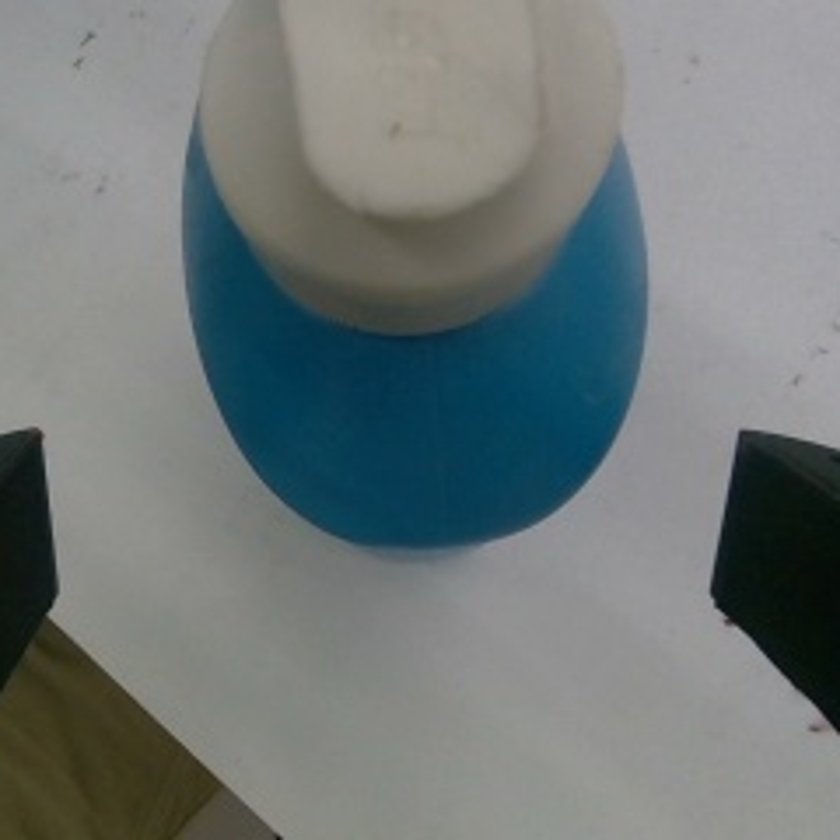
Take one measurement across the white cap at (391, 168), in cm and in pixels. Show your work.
Real size ~ 2.9 cm
Opposite edges: (211, 168), (603, 168)
Apparent size = 603 - 211 = 392 px
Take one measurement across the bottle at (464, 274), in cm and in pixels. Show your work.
Real size ~ 4.9 cm
Opposite edges: (187, 274), (645, 274)
Apparent size = 645 - 187 = 458 px
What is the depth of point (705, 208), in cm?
24.2
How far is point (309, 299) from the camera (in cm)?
6.6
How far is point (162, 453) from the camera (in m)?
0.251
